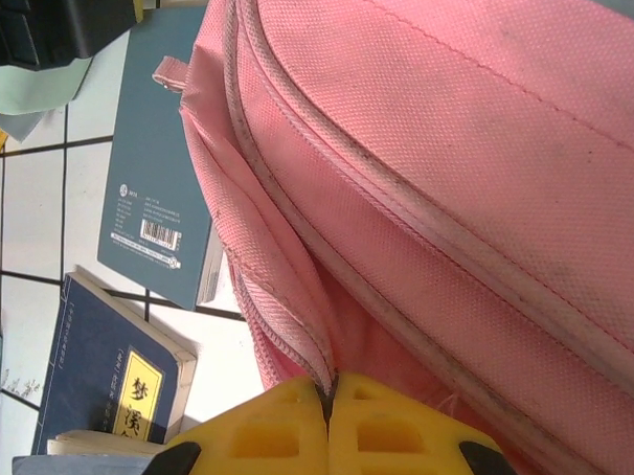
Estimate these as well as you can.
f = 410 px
Prompt: Let me know the depth of the teal book at [158, 148]. Give it in millimetres. Format: JSON
Response: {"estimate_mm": 221}

Prompt: Let me know the depth of the spot at [68, 224]. Give it in millimetres. Format: JSON
Response: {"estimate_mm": 294}

Prompt: Let me know the depth of the spot at [135, 354]. Give it in millimetres. Format: JSON
Response: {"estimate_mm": 236}

Prompt: Let me know the depth of the spot at [626, 77]. Give it in millimetres. Format: JSON
Response: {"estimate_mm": 104}

Prompt: Let me know the depth of the spot at [570, 460]. Give it in millimetres. Format: JSON
Response: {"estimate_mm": 105}

